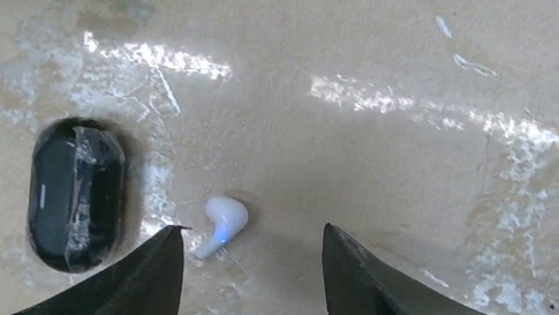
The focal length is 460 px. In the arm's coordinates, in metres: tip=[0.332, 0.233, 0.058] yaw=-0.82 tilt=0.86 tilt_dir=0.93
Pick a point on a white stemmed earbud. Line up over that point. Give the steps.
White stemmed earbud: pixel (229, 215)
Spot straight below the gripper: (274, 219)
Error right in the image ≈ -0.018 m
Error up in the image ≈ 0.002 m
Image right, in the arm's axes = (cos(yaw), sin(yaw)) = (cos(-0.82), sin(-0.82)) = (0.682, -0.731)
Image up, in the arm's axes = (-sin(yaw), cos(yaw)) = (0.731, 0.682)
Move = error right × image right + error up × image up = -0.018 × (0.682, -0.731) + 0.002 × (0.731, 0.682) = (-0.011, 0.015) m
Target = tip + move = (0.332, 0.233) + (-0.011, 0.015) = (0.321, 0.248) m
Length of the move = √((-0.011)² + 0.015²) = 0.019 m
Lined up before moving (within 0.02 m)? 0.019 < 0.02, so yes
